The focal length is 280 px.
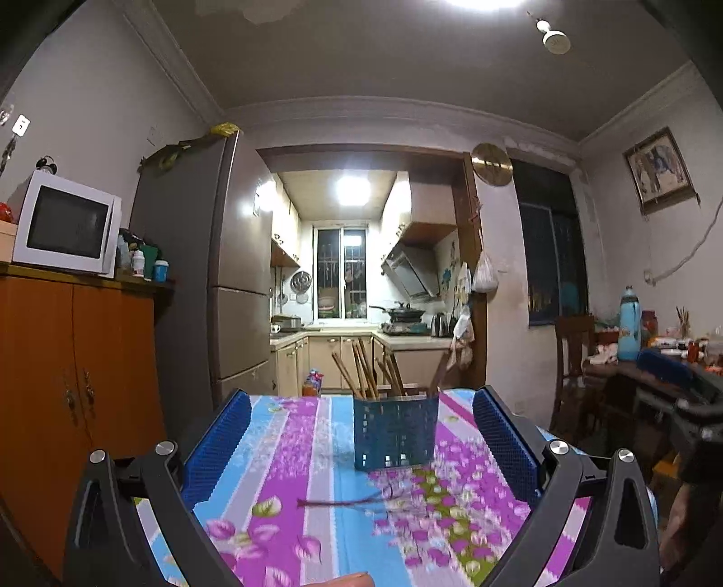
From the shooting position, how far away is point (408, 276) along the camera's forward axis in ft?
9.45

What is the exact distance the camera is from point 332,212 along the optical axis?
356.5 centimetres

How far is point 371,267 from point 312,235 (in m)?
0.97

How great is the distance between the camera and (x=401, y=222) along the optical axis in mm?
2267

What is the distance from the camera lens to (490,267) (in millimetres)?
1616

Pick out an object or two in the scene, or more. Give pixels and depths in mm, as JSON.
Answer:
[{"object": "holder", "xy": [394, 431], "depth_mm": 427}]

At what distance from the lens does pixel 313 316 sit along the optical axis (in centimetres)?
380.5

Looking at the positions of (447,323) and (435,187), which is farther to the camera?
(447,323)

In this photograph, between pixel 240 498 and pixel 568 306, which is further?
pixel 568 306

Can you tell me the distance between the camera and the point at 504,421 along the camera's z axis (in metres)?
0.08

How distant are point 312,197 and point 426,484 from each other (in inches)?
123.93

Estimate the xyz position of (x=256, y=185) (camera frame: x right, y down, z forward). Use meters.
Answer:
(-0.513, -0.606, 1.219)

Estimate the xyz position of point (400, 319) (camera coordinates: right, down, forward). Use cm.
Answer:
(37.5, 11.6, 258.6)

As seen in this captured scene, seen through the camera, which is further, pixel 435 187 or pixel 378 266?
pixel 378 266

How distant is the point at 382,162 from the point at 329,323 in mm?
2452

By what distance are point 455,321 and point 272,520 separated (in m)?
2.00

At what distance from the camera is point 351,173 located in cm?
249.3

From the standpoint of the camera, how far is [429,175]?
1953 millimetres
